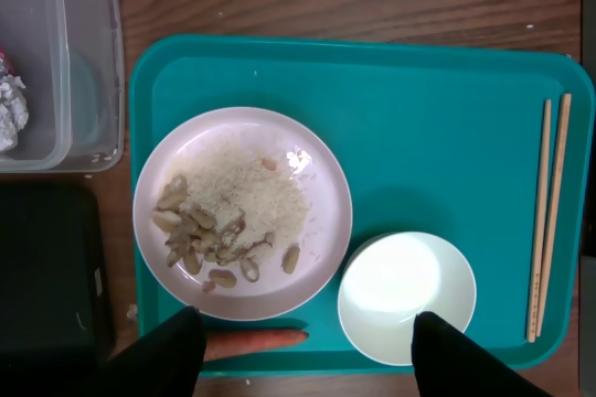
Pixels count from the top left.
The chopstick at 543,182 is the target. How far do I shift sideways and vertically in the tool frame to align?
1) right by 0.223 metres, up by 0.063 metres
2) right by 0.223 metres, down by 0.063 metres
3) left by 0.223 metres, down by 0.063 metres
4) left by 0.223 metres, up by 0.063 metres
2
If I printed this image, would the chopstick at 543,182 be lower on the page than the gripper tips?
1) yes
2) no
2
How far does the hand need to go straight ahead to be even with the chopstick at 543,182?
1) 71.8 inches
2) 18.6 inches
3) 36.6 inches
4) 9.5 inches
4
